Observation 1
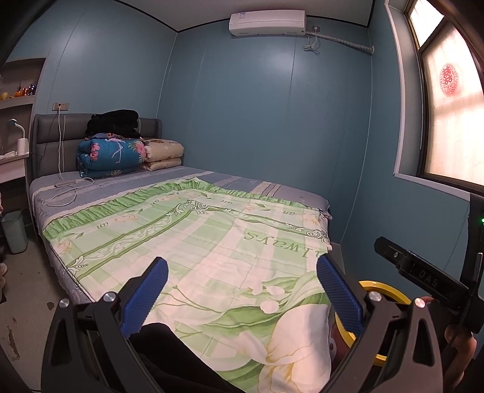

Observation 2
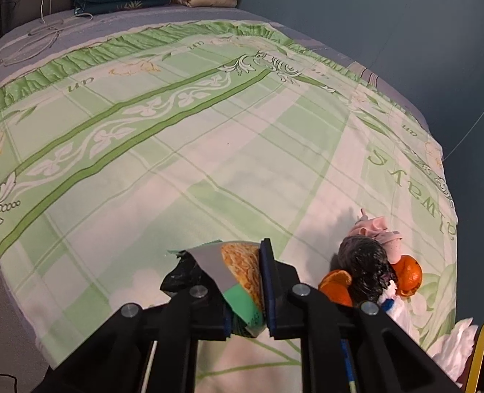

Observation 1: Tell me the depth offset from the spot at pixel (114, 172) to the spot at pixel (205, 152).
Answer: roughly 0.81 metres
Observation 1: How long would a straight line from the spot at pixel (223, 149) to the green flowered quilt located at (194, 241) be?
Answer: roughly 1.63 metres
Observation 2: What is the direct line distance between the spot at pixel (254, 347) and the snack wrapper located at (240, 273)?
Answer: roughly 0.12 metres
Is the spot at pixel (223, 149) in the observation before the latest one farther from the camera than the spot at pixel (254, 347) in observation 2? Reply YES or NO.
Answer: YES
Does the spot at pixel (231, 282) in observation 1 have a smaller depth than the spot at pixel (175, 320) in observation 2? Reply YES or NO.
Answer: NO
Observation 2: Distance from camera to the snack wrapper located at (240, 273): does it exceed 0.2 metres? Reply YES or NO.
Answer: NO
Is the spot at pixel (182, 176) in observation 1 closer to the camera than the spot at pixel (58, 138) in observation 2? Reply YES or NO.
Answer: NO
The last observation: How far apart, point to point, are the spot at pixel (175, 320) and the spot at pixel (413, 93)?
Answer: roughly 1.76 metres
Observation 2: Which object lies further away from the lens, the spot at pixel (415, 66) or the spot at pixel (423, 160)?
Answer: the spot at pixel (415, 66)
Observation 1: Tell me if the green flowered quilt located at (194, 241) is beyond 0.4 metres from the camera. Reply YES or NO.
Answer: YES
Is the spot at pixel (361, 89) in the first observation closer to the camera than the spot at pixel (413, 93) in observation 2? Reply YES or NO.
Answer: NO
